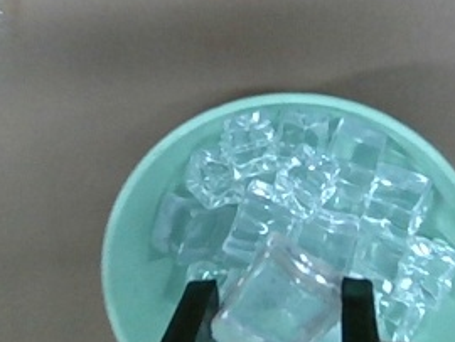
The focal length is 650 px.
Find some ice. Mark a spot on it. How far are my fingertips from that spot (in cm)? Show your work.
Where the fingertips would meet: at (277, 315), depth ≈ 16.4 cm
Ice: at (280, 307), depth ≈ 15.6 cm
Ahead = object depth - fingertip depth = 15.6 - 16.4 = -0.8 cm
Right of the fingertips ≈ 0.1 cm
Down from the fingertips ≈ -0.5 cm
Distance = √(ahead² + right² + down²) = √((-0.8)² + 0.1² + (-0.5)²) = 0.9 cm
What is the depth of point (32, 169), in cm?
27.7
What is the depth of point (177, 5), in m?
0.262
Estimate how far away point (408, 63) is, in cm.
26.3
